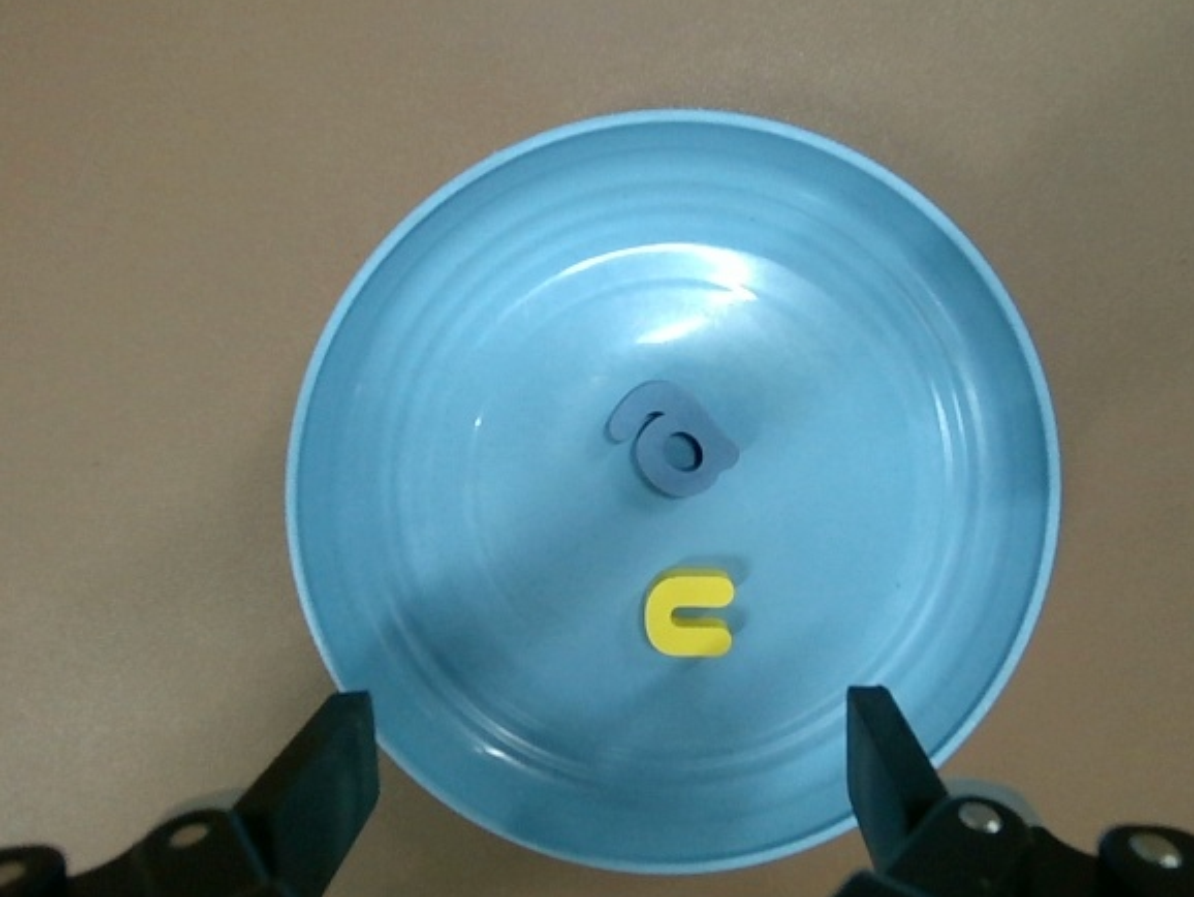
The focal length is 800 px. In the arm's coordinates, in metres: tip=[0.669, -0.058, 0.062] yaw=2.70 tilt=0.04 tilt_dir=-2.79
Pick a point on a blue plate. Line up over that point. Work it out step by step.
Blue plate: pixel (484, 540)
Spot straight below the gripper: (619, 601)
Gap right in the picture ≈ -0.038 m
Gap up in the picture ≈ 0.019 m
Picture right, in the arm's axes = (cos(yaw), sin(yaw)) = (cos(2.70), sin(2.70)) = (-0.904, 0.427)
Picture up, in the arm's axes = (-sin(yaw), cos(yaw)) = (-0.427, -0.904)
Move = gap right · picture right + gap up · picture up = -0.038 · (-0.904, 0.427) + 0.019 · (-0.427, -0.904) = (0.026, -0.033) m
Goal = tip + move = (0.669, -0.058) + (0.026, -0.033) = (0.695, -0.091) m
Length of the move = √(0.026² + (-0.033)²) = 0.042 m
Lined up to begin with (within 0.02 m)? 0.042 ≥ 0.02, so no
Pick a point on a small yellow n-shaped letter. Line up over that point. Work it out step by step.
Small yellow n-shaped letter: pixel (686, 585)
Spot straight below the gripper: (619, 601)
Gap right in the picture ≈ 0.018 m
Gap up in the picture ≈ 0.006 m
Picture right, in the arm's axes = (cos(yaw), sin(yaw)) = (cos(2.70), sin(2.70)) = (-0.904, 0.427)
Picture up, in the arm's axes = (-sin(yaw), cos(yaw)) = (-0.427, -0.904)
Move = gap right · picture right + gap up · picture up = 0.018 · (-0.904, 0.427) + 0.006 · (-0.427, -0.904) = (-0.019, 0.002) m
Goal = tip + move = (0.669, -0.058) + (-0.019, 0.002) = (0.650, -0.056) m
Length of the move = √((-0.019)² + 0.002²) = 0.019 m
Lined up to begin with (within 0.02 m)? 0.019 < 0.02, so yes
